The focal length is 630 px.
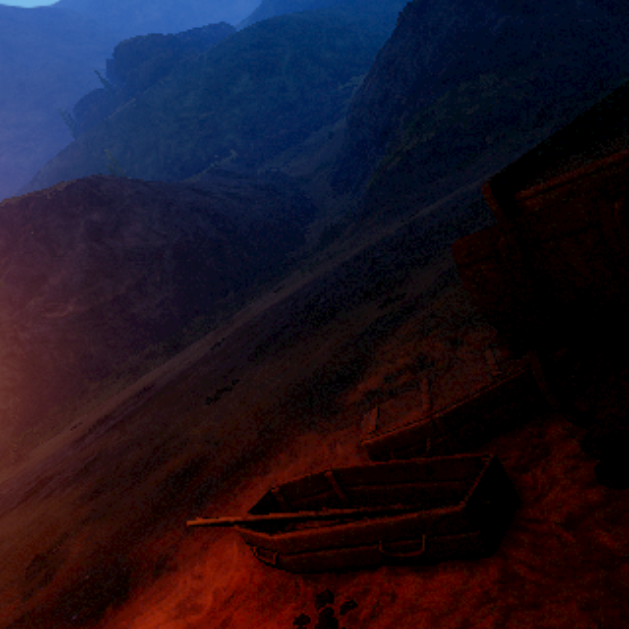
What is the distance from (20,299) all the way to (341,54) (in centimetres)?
4578

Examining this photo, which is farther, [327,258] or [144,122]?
[144,122]

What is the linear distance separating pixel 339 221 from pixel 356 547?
29.8 m

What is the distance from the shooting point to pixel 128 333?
29.1m

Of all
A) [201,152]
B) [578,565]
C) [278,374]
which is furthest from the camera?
[201,152]

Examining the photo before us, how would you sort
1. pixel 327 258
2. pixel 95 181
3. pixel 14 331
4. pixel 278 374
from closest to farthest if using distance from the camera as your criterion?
pixel 278 374
pixel 327 258
pixel 14 331
pixel 95 181

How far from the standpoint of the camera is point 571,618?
246cm

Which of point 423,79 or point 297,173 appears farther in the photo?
point 297,173

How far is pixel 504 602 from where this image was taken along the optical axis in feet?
9.05

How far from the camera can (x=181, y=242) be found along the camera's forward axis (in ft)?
107

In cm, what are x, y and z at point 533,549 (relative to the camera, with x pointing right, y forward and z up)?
(110, 301, -119)

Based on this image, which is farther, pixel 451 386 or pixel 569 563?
pixel 451 386

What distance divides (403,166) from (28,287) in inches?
723

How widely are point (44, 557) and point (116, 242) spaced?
2596cm

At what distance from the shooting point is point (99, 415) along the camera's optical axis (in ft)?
64.1

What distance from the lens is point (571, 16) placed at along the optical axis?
26.3m

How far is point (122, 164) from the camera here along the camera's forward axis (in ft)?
215

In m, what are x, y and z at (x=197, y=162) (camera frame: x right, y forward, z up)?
(-10.90, 61.91, 13.60)

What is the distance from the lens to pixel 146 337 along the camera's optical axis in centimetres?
2868

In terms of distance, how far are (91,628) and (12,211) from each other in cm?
3457

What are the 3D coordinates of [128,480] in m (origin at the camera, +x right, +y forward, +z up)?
(-2.84, 9.31, -2.56)

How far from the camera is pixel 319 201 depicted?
4074 cm

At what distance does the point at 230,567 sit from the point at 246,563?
0.21 metres
